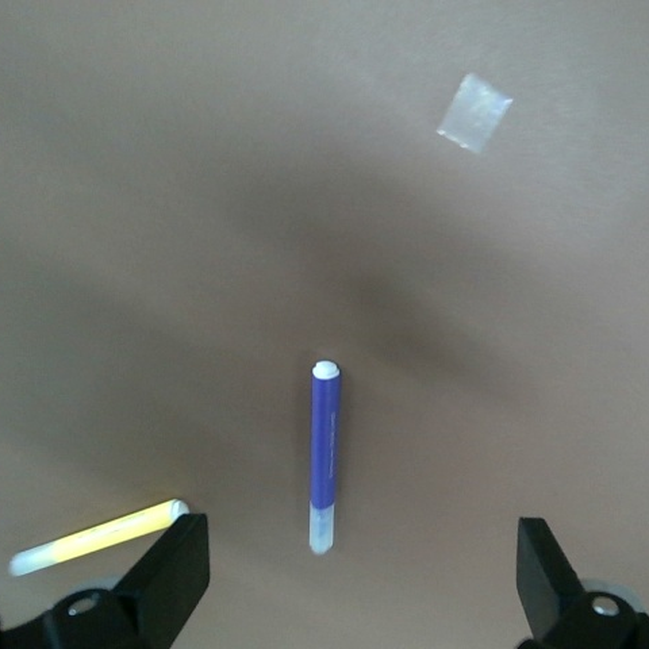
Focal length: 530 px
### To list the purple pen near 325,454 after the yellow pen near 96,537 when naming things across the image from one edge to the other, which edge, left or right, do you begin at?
left

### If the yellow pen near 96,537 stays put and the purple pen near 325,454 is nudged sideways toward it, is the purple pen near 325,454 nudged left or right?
left

